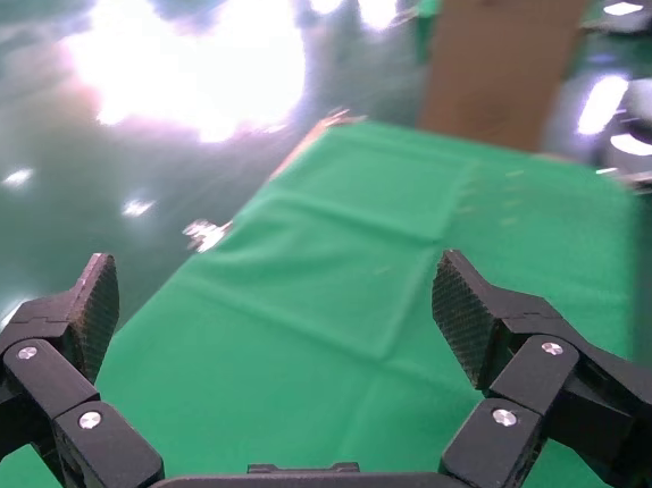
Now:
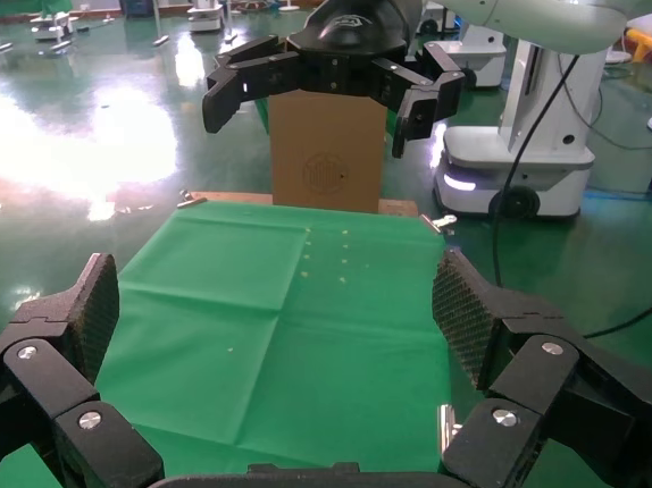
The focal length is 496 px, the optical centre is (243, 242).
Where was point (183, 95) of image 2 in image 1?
[316, 20]
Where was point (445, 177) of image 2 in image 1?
[615, 139]
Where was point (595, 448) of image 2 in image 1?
on the gripper
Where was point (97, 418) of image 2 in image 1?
on the gripper
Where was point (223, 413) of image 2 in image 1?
[374, 329]
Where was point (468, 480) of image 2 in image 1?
on the gripper
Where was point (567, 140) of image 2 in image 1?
out of view
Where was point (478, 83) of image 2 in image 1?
out of view
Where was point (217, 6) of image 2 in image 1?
out of view
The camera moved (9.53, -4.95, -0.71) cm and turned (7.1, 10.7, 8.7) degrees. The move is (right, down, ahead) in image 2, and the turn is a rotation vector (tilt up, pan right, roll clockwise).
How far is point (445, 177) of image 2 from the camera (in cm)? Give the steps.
Match in image 1: (615, 139)
Lens distortion: small
With the camera's turn undone = (615, 139) rotated by (-7.1, -10.7, -8.7) degrees = (469, 168)
Shift in x = 469 − 445 = 24 px
Pixels from centre = 469 − 243 = 226 px
Depth = (focal length × move right − pixels from centre × move ahead) / shift = (496 × 9.53 − 226 × (-0.71)) / 24 = (4726.88 − (-160.46)) / 24 = 4887.34 / 24 = 203.6 cm
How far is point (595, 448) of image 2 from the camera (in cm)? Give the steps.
Match in image 1: it moves with the camera, so can't triangulate
Depth by eye ≈ 9.9 cm
